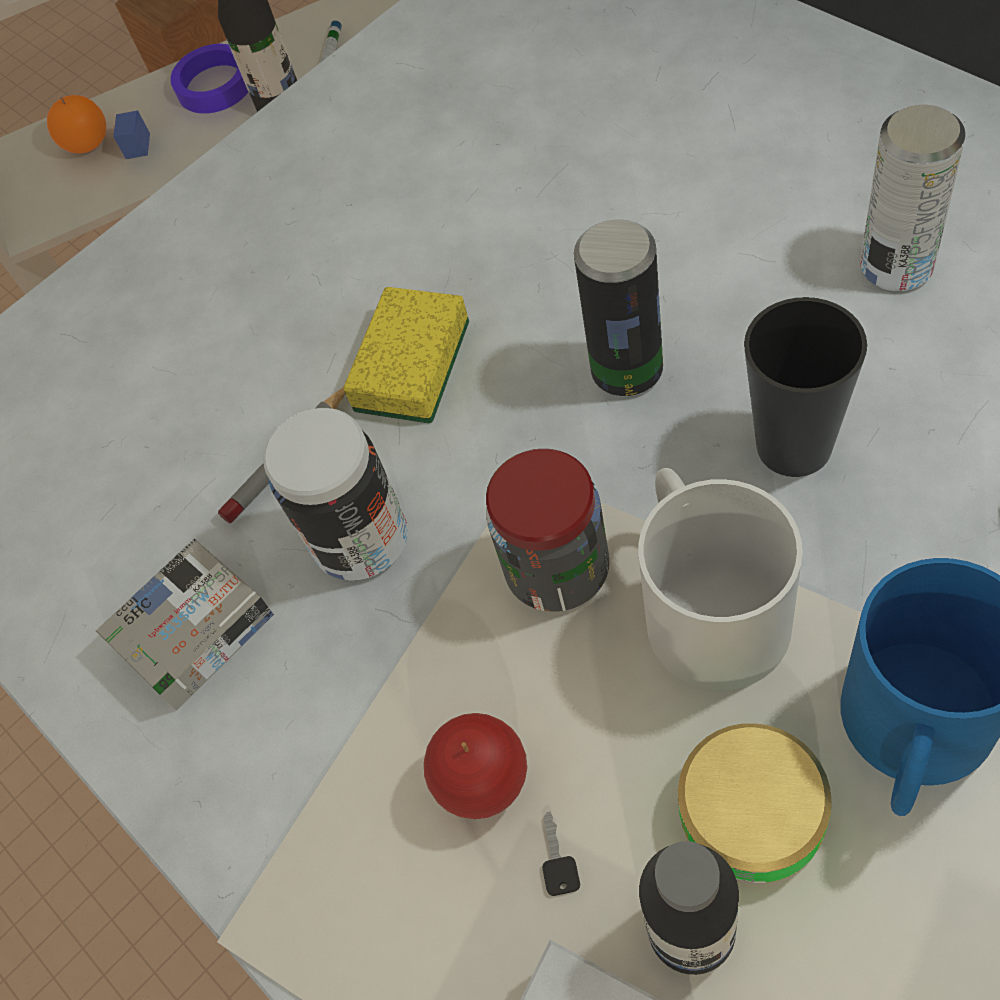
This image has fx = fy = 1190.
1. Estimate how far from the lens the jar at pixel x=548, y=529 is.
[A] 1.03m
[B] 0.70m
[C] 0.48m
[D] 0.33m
B
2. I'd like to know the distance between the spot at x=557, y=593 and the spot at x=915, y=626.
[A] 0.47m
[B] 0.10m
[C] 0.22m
C
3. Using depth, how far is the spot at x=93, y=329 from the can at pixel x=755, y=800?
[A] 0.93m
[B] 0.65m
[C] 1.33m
B
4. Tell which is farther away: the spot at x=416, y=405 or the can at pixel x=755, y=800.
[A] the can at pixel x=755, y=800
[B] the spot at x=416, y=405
B
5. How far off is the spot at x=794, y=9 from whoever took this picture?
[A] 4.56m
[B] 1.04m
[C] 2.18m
B
